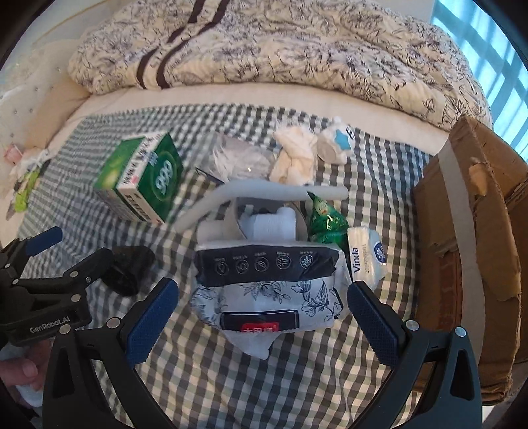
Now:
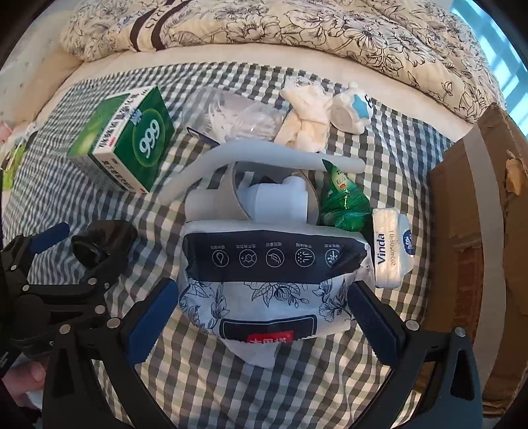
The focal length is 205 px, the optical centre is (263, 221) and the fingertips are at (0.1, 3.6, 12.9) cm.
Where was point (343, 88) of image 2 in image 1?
[329, 122]
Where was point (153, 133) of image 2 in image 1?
[167, 172]
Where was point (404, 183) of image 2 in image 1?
[385, 204]
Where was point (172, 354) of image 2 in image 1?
[185, 359]
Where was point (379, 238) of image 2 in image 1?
[353, 251]
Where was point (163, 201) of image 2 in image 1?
[178, 230]
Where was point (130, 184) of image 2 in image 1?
[148, 215]
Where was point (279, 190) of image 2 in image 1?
[273, 218]
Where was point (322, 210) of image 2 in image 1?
[309, 233]
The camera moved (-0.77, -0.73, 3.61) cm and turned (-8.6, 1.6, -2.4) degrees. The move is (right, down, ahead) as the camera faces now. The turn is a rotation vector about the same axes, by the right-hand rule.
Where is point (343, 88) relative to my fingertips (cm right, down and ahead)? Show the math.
In image 1: (329, 122)
Lens distortion: too large to triangulate
Depth by eye: about 22.7 cm
Right of the camera: about 11.3 cm
Down from the camera: about -18.8 cm
Offset = (right, down, depth) - fingertips = (11.3, -18.8, 22.7) - (0.1, 3.6, 12.9) = (11.2, -22.4, 9.8) cm
Would the fingertips close on that exact spot? no
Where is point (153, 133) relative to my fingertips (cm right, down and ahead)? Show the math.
In image 1: (167, 172)
Lens distortion: too large to triangulate
Depth by eye: about 17.0 cm
Right of the camera: about -11.1 cm
Down from the camera: about -8.9 cm
Offset = (right, down, depth) - fingertips = (-11.1, -8.9, 17.0) - (0.1, 3.6, 12.9) = (-11.2, -12.5, 4.1) cm
Would the fingertips close on that exact spot? no
